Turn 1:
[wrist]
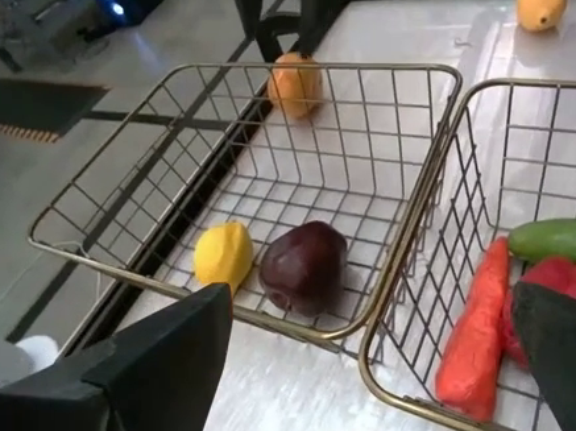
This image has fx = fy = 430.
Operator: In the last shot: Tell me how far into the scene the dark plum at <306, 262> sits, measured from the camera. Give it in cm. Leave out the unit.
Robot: 32.1
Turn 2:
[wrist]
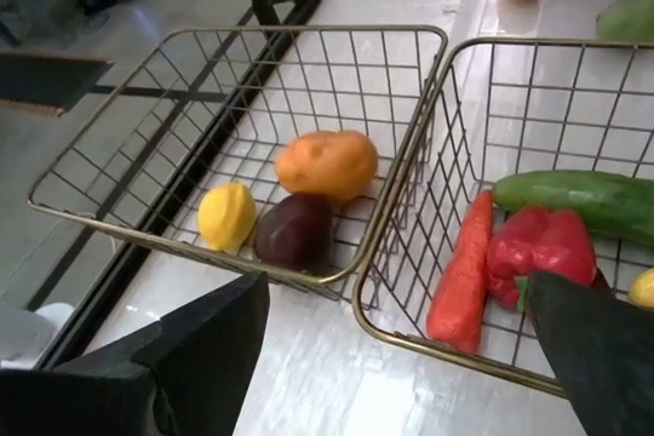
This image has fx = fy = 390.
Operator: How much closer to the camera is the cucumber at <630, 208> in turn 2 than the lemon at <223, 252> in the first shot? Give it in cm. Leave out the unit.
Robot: 8.6
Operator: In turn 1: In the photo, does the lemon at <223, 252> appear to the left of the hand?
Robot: Yes
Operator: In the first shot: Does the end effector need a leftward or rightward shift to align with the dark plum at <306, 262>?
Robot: left
